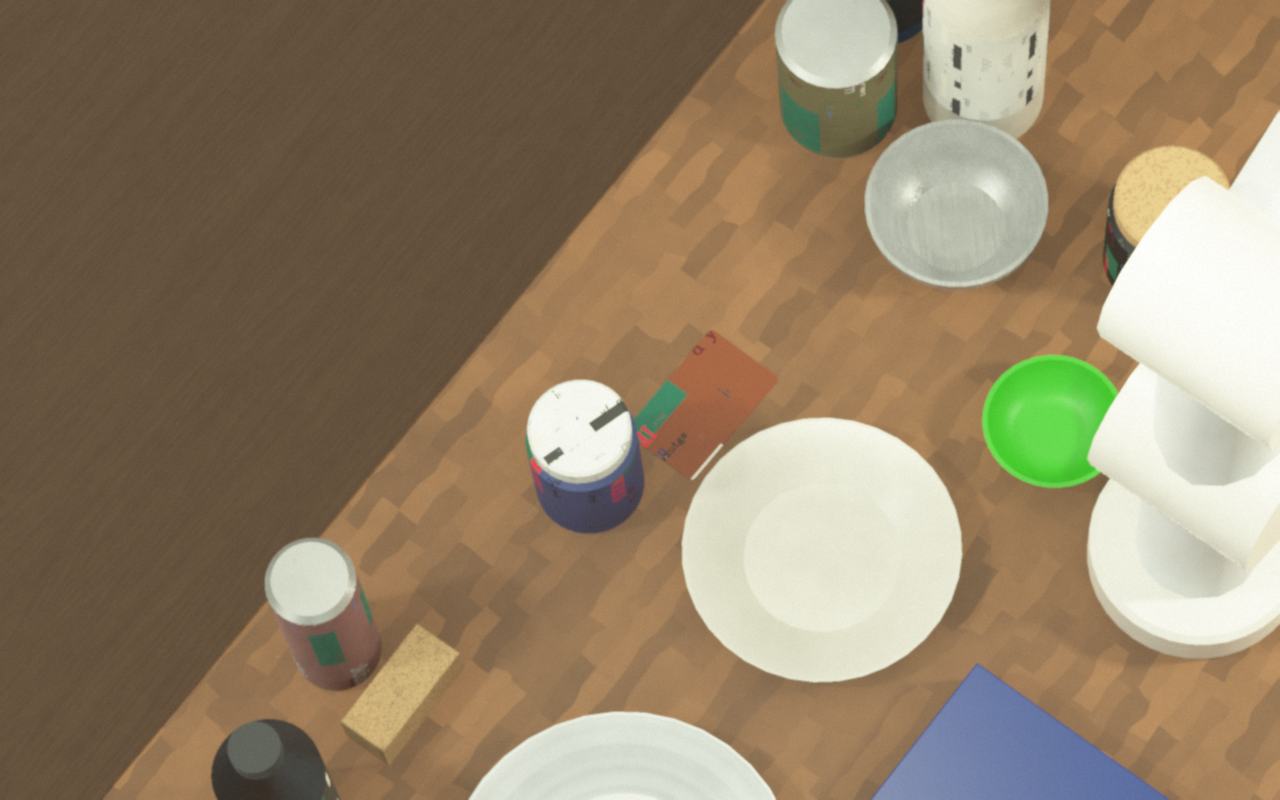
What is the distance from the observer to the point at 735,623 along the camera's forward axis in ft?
8.222

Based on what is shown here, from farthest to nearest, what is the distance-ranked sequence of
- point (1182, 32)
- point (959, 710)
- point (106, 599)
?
1. point (106, 599)
2. point (1182, 32)
3. point (959, 710)

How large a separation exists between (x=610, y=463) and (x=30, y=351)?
1186mm

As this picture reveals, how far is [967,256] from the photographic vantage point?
2.595 m

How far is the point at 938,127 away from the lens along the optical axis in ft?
8.497

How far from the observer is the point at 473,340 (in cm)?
351.1

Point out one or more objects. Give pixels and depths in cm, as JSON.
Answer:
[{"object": "plate", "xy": [821, 549], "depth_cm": 253.1}, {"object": "bowl", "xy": [1047, 419], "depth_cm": 255.3}]

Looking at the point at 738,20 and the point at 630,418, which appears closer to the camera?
the point at 630,418

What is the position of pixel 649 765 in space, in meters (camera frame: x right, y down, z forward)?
(0.006, 0.216, 2.481)

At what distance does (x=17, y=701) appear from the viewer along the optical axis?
11.216 feet

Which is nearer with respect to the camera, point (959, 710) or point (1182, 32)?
point (959, 710)

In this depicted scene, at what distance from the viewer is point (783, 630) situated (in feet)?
8.238

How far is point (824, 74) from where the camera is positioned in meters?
2.529

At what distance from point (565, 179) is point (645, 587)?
3.519ft

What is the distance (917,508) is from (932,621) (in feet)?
0.247

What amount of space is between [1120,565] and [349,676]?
46.3 centimetres

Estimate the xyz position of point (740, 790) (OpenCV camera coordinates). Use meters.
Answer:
(0.059, 0.230, 2.464)

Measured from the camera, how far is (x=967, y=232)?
260.1 centimetres
